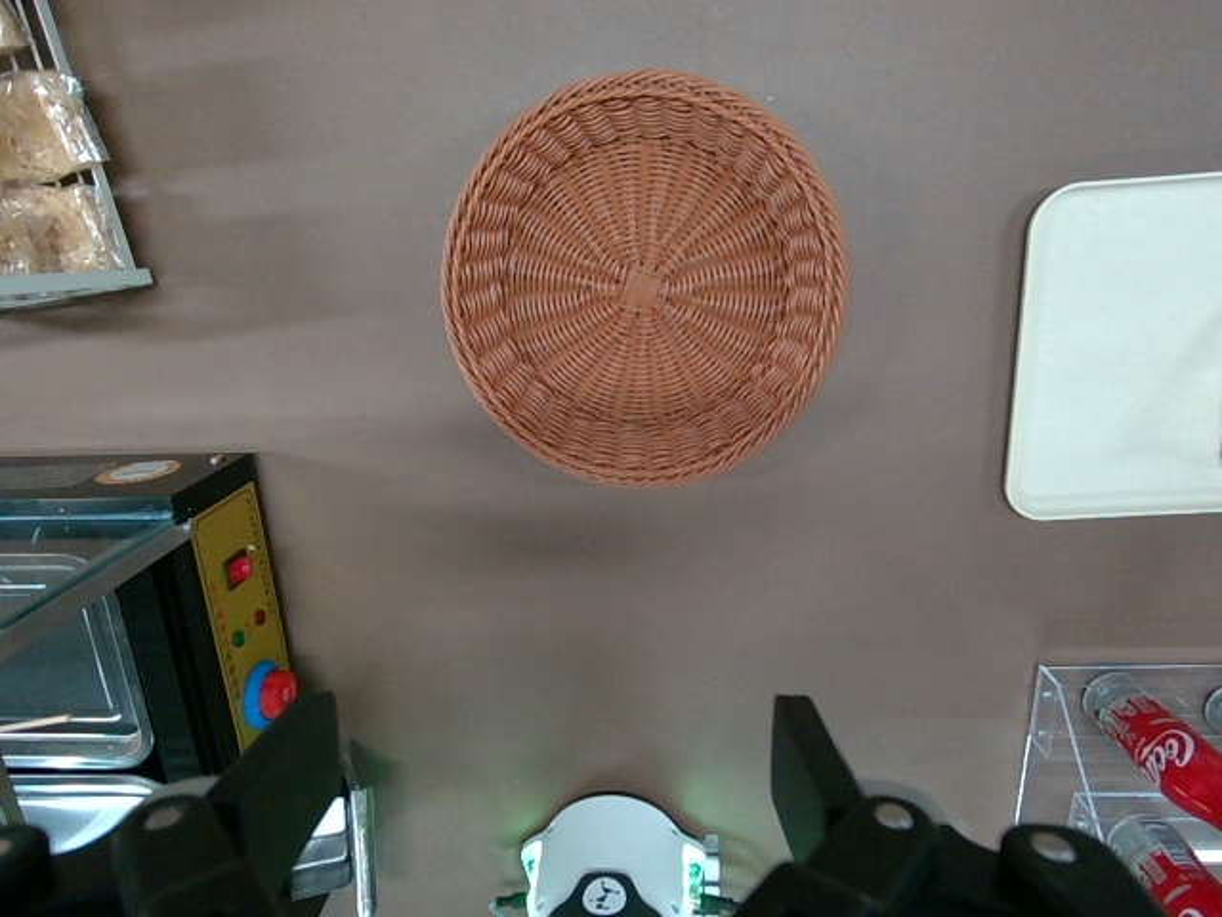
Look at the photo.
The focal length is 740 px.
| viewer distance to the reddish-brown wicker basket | 23 inches. |
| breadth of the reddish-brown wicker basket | 11 inches. |
